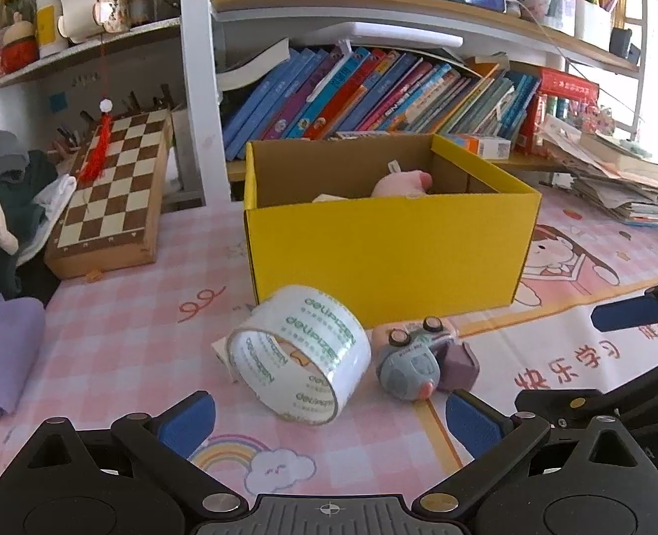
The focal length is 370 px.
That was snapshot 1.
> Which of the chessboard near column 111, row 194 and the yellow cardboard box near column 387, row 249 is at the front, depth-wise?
the yellow cardboard box
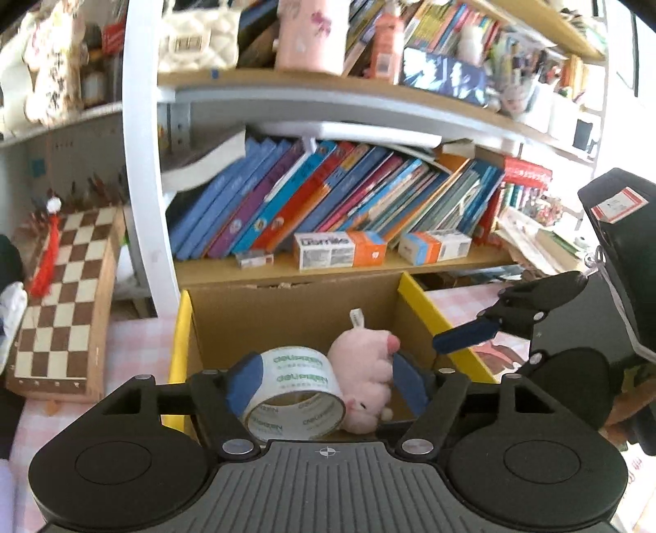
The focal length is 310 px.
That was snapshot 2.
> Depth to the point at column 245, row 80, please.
29.1 centimetres
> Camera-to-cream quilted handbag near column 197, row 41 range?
24.4 centimetres
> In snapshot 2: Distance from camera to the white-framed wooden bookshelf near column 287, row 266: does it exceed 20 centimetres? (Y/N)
Y
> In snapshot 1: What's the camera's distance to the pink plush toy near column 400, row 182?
40.3 centimetres
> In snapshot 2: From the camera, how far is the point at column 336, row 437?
27.3 centimetres
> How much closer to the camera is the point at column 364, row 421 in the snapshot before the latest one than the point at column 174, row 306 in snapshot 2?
17.1 centimetres
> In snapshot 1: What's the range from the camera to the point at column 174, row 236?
46.0 centimetres
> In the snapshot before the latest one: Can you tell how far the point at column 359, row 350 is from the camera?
21.1 centimetres
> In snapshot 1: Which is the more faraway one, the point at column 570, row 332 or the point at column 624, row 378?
the point at column 570, row 332
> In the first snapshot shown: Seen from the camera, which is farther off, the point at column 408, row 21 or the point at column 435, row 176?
the point at column 408, row 21
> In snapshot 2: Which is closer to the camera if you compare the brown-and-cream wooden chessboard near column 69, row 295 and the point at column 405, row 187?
the brown-and-cream wooden chessboard near column 69, row 295
